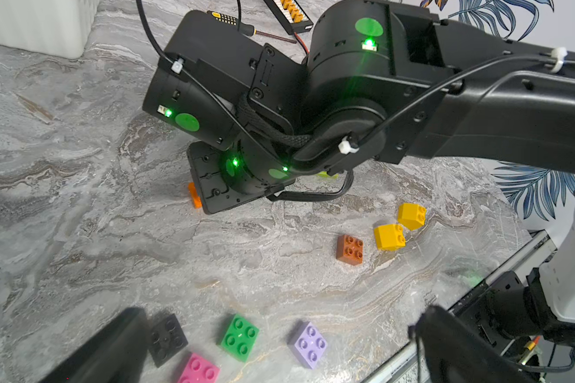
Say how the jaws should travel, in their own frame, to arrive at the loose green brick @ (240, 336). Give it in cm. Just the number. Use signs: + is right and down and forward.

-4.8, 21.0, 13.5

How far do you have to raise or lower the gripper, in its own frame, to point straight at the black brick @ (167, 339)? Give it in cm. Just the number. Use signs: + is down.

18.7

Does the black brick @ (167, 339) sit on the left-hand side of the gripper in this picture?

yes

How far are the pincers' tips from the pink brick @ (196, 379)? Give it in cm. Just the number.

25.2

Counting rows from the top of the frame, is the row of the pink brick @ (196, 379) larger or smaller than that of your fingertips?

larger

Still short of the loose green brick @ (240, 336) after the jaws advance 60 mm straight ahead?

yes

